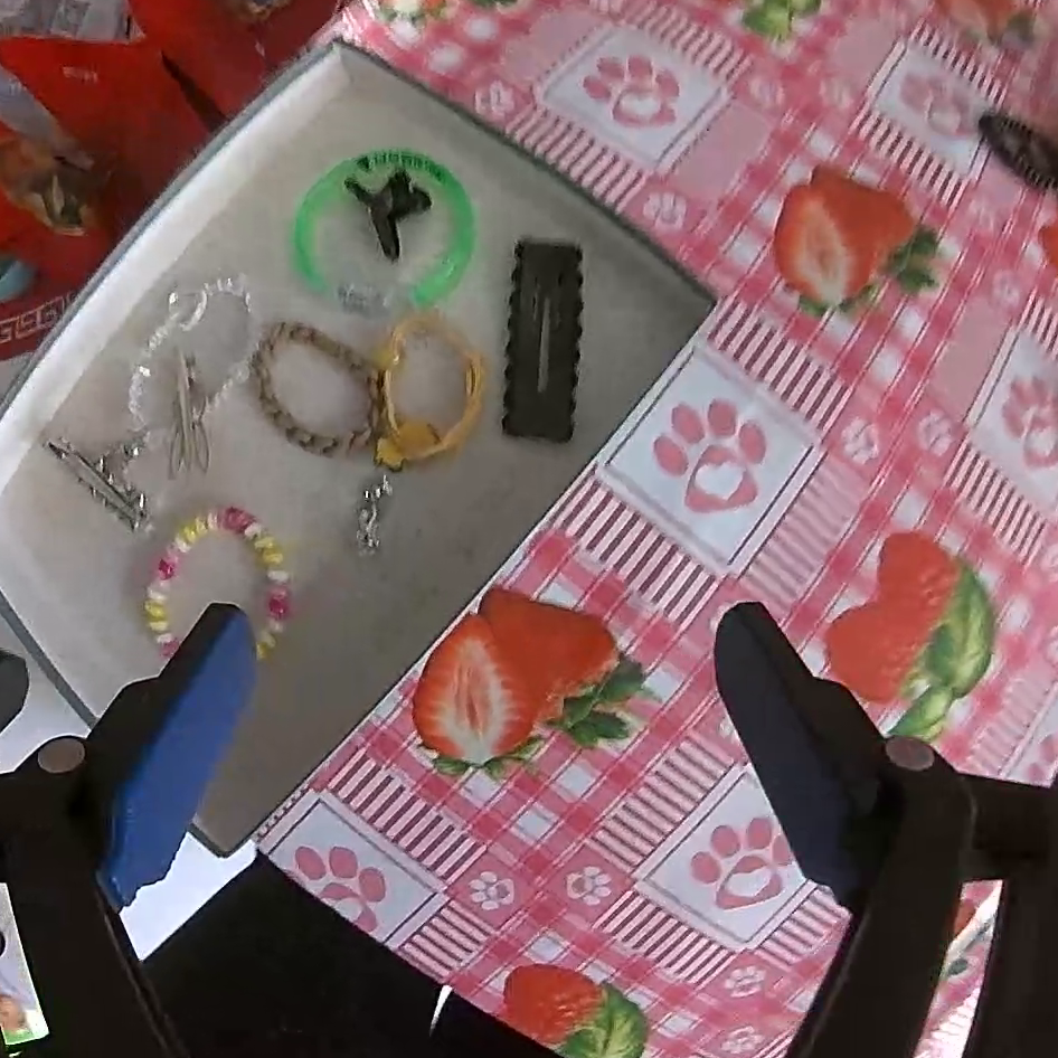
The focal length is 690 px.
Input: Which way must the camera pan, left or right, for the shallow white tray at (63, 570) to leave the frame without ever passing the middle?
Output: Right
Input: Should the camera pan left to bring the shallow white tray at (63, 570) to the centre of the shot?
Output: Yes
